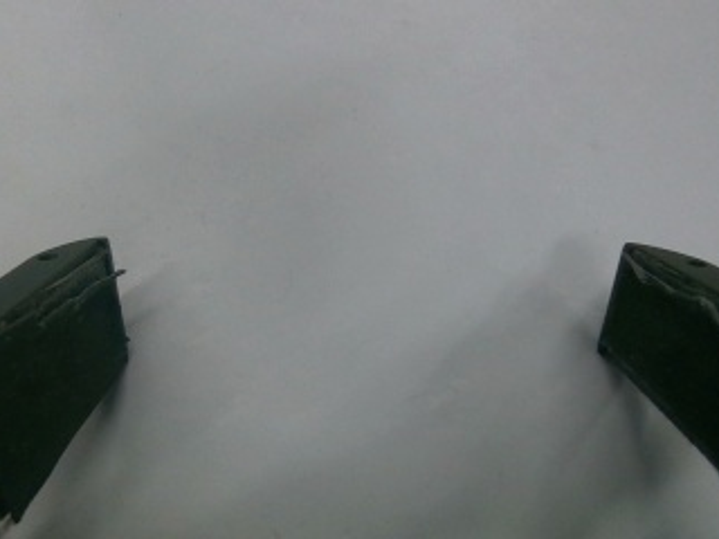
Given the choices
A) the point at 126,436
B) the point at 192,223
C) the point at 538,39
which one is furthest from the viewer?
the point at 538,39

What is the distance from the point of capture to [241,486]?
8.5 centimetres

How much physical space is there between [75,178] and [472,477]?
0.341ft

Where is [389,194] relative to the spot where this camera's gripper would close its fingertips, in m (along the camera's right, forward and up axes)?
(0.004, 0.000, 0.019)

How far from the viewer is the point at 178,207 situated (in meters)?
0.10

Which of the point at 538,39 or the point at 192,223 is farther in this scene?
the point at 538,39

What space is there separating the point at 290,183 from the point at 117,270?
4.1 cm

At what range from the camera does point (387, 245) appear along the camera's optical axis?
10.6cm

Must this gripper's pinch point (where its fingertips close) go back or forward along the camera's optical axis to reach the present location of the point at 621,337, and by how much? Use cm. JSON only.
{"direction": "back", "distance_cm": 2.9}

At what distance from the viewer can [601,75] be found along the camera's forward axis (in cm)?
13.4

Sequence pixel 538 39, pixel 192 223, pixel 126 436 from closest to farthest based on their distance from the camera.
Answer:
pixel 126 436, pixel 192 223, pixel 538 39

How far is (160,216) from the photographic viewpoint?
0.10 metres

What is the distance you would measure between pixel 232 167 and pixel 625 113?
10.1 centimetres

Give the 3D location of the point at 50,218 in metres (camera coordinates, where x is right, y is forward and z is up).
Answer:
(-0.067, 0.101, 0.011)

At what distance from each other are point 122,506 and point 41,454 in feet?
0.09

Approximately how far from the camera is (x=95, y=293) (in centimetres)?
7.3

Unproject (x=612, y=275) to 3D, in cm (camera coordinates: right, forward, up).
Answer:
(5.5, 11.0, -0.1)

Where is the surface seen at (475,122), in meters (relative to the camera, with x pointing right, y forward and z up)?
(0.029, 0.123, 0.037)

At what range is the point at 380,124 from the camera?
12.0 cm

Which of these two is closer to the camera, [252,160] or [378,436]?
[378,436]

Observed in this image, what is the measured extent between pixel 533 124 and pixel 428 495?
91 mm

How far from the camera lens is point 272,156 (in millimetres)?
113

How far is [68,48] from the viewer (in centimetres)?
12.1

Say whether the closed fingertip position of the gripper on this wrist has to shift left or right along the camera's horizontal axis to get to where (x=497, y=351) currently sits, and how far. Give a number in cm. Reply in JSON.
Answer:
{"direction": "right", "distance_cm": 2.4}

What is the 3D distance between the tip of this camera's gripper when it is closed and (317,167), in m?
0.03

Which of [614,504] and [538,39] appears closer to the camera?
[614,504]
